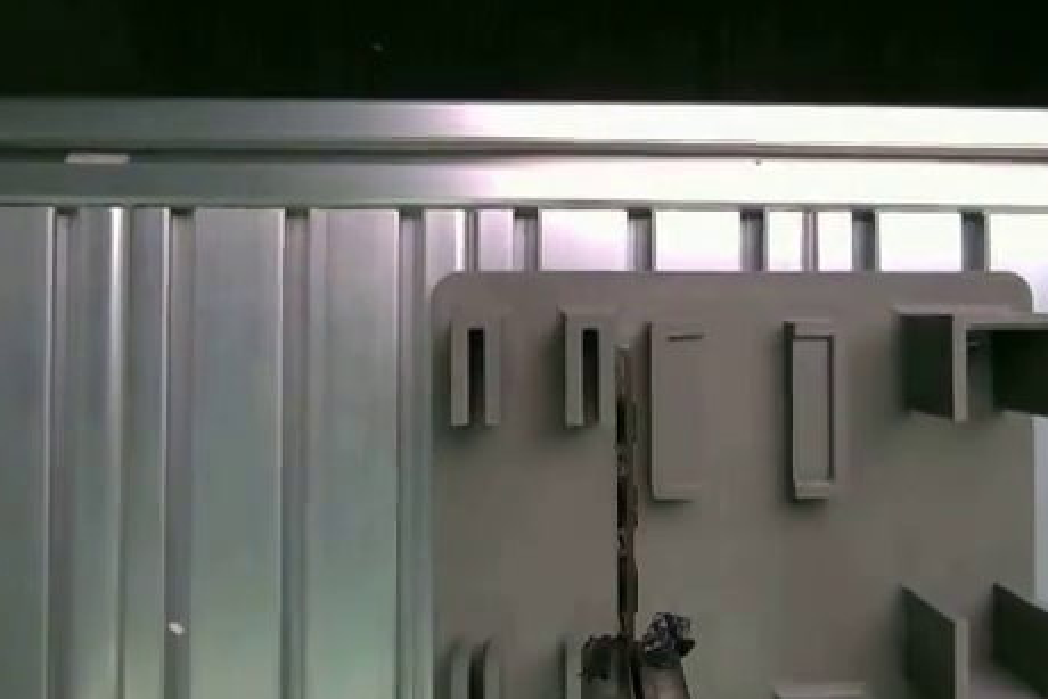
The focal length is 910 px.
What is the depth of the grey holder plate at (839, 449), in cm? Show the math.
Real size ~ 20.6 cm
Opposite edges: (434, 532), (1033, 532)
Size in the image = 1033 - 434 = 599 px
Distance = focal length * real size / size in the image = 910 * 20.6 / 599 = 31.3 cm
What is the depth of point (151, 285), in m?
0.309
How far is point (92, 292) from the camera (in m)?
0.308
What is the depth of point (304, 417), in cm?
30.9
